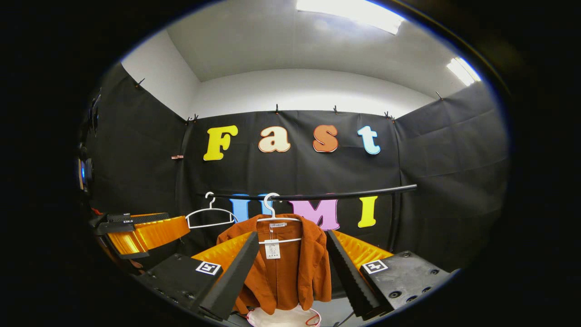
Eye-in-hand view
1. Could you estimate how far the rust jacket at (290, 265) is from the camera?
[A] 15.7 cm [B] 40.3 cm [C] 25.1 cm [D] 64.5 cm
[B] 40.3 cm
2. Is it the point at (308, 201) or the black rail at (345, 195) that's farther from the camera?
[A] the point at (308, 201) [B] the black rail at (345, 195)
[A] the point at (308, 201)
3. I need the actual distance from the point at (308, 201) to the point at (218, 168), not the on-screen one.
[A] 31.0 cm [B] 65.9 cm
[B] 65.9 cm
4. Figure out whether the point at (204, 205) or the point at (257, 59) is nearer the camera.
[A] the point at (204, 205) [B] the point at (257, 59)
[A] the point at (204, 205)
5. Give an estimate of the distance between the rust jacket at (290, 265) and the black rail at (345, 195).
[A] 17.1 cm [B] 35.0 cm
[B] 35.0 cm
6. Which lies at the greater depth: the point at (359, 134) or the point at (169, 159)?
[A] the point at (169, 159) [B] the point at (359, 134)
[B] the point at (359, 134)
